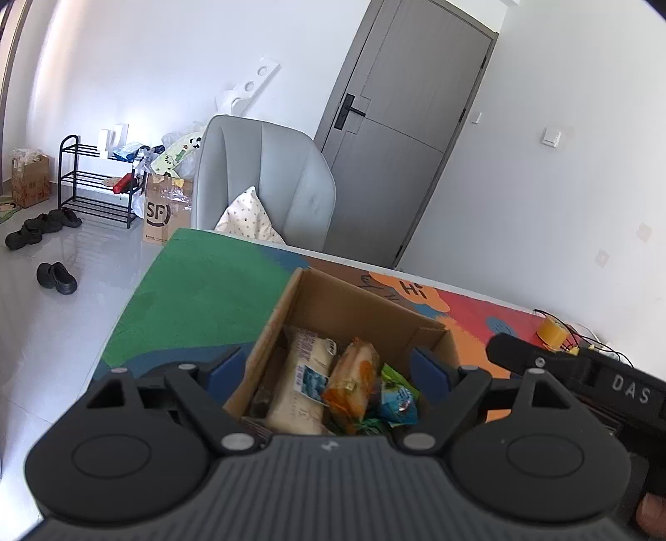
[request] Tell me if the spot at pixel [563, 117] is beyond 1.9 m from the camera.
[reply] no
